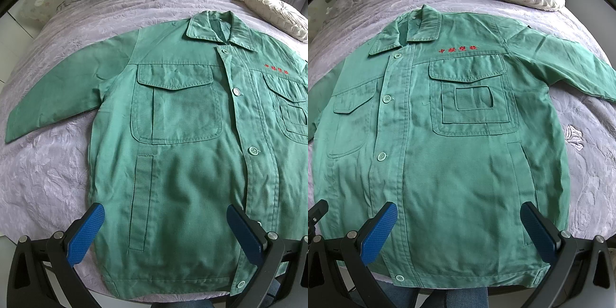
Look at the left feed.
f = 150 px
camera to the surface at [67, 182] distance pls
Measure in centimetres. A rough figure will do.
Roughly 21 cm.

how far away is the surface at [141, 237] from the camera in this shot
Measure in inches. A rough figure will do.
Depth: 7 in.

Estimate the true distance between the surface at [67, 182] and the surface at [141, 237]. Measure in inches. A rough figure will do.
Best guess: 6 in.

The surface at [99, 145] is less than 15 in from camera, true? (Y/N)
Y.

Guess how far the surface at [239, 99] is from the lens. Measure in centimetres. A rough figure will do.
Maybe 20 cm.

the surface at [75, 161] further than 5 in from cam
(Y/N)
Y.

